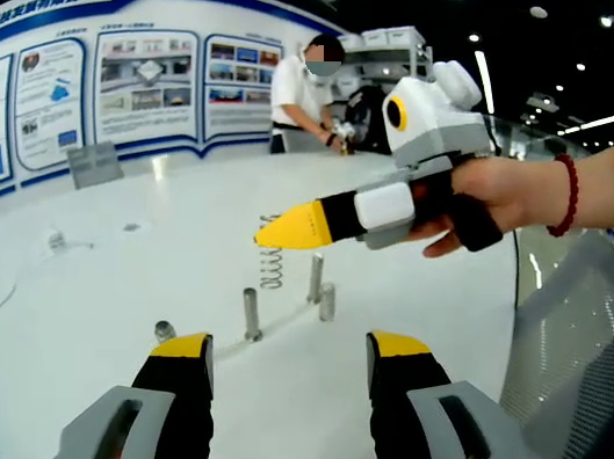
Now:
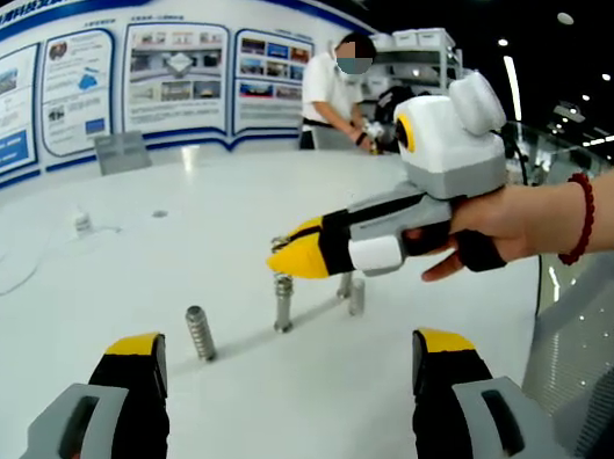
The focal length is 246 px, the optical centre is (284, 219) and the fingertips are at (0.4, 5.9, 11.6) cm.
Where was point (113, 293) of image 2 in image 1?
[89, 310]
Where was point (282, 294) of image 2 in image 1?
[250, 305]
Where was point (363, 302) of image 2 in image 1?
[334, 307]
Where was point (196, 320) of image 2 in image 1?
[165, 335]
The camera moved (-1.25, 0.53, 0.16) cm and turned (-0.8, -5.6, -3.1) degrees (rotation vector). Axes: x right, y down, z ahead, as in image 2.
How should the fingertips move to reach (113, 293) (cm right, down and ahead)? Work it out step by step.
Same point in image 1: (89, 310)
Lens distortion: too large to triangulate
Depth by eye ≈ 23.7 cm
Right of the camera ≈ -20.9 cm
Down from the camera ≈ 9.1 cm
Offset = (right, down, depth) - fingertips = (-20.9, 9.1, 23.7) - (0.4, 5.9, 11.6) = (-21.3, 3.2, 12.1) cm
Between the fingers? no
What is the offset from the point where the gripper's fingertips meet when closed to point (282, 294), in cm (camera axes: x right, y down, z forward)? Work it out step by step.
Same point in image 1: (250, 305)
Lens distortion: too large to triangulate
Depth by eye ≈ 19.8 cm
Right of the camera ≈ -0.2 cm
Down from the camera ≈ 6.3 cm
Offset = (right, down, depth) - fingertips = (-0.2, 6.3, 19.8) - (0.4, 5.9, 11.6) = (-0.6, 0.4, 8.2) cm
Between the fingers? no
